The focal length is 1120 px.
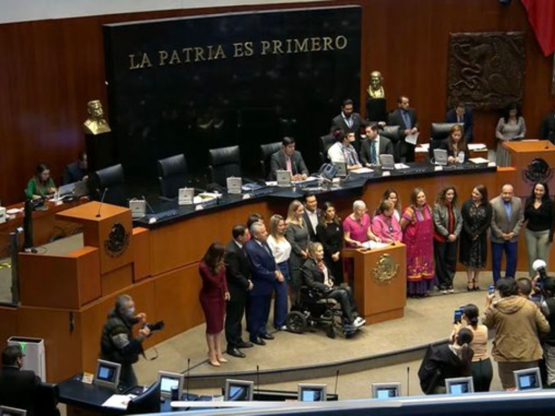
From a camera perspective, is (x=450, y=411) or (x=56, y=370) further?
(x=56, y=370)

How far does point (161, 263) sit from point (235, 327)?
1.00 metres

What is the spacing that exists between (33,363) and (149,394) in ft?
9.03

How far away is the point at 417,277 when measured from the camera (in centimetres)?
1248

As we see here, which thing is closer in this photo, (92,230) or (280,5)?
(92,230)

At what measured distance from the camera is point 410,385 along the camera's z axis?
1020 centimetres

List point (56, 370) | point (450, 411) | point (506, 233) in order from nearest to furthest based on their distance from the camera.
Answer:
point (450, 411)
point (56, 370)
point (506, 233)

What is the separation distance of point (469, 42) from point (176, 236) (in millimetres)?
7633

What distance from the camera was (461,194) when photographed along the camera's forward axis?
13387mm

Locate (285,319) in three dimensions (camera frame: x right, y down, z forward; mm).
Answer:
(80, 1140, 11476)

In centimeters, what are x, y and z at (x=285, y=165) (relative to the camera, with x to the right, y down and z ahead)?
(10, -50, 1330)

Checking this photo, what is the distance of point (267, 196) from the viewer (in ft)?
40.7

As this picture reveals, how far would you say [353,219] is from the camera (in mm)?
11858

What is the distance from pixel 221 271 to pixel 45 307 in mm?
1634

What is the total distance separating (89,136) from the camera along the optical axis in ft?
44.3

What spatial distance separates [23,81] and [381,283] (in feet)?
18.9

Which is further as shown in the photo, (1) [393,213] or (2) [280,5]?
(2) [280,5]

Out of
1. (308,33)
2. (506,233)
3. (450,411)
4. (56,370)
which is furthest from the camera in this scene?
(308,33)

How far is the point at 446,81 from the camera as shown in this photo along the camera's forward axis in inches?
686

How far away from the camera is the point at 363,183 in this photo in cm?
1288

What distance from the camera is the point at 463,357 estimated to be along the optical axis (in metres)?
8.55

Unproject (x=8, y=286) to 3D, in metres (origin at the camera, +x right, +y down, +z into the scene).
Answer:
(-2.56, 0.75, 10.72)

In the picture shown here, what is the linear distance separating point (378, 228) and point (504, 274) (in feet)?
7.23
